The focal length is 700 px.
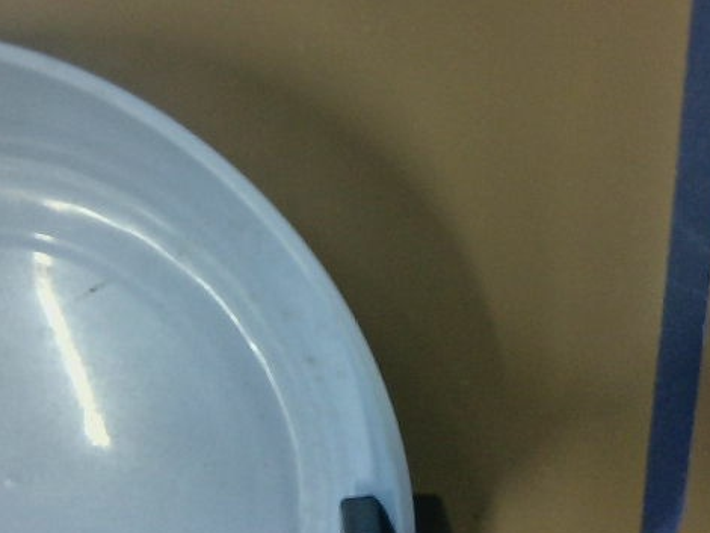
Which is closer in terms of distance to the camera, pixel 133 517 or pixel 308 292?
pixel 308 292

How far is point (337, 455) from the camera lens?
0.509 feet

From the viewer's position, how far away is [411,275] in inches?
6.21

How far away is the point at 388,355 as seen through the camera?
0.162 meters

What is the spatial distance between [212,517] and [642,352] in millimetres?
107

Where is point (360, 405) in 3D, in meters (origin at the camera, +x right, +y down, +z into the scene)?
(0.001, 0.029, 0.148)

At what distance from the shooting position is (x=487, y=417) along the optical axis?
16.4 cm

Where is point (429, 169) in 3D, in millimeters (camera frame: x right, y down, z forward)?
(16, -21, 153)

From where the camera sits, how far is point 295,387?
0.510ft

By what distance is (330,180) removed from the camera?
0.154 meters

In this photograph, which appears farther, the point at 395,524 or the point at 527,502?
the point at 527,502

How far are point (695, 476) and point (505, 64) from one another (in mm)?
106

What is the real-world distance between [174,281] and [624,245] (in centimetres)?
9.9

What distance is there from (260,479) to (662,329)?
0.322 feet

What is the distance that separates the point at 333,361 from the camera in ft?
0.487

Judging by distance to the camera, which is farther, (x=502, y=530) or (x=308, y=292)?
(x=502, y=530)

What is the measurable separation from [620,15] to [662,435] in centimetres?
9.4

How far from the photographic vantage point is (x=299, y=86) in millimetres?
150

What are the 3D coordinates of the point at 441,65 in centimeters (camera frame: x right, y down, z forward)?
(1.8, -4.2, 14.9)

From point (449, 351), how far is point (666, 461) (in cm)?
5.8

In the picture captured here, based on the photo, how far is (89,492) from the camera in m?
0.167
